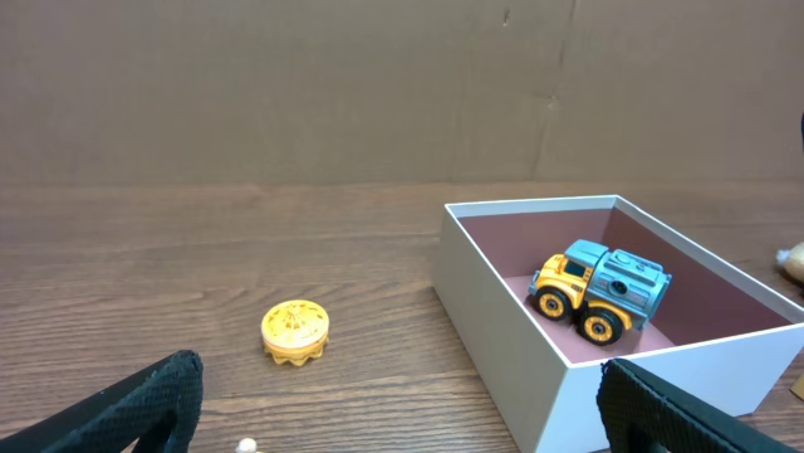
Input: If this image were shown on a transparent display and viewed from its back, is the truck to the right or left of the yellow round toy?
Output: left
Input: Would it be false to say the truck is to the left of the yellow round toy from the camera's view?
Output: yes
